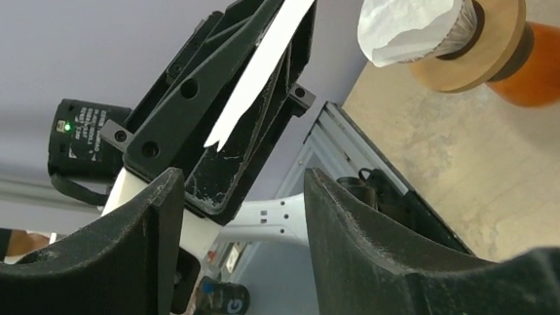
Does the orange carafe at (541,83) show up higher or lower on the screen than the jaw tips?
higher
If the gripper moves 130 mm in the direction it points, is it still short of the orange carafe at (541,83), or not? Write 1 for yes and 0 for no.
1
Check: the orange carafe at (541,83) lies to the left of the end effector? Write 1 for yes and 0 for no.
0
